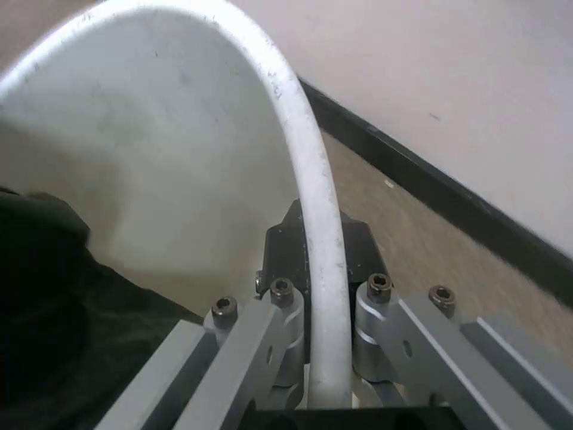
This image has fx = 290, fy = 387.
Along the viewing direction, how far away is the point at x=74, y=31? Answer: The point at x=74, y=31 sits about 17 cm away.
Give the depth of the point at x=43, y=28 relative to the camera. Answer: The point at x=43, y=28 sits about 66 cm away.
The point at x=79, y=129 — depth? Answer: About 20 cm.
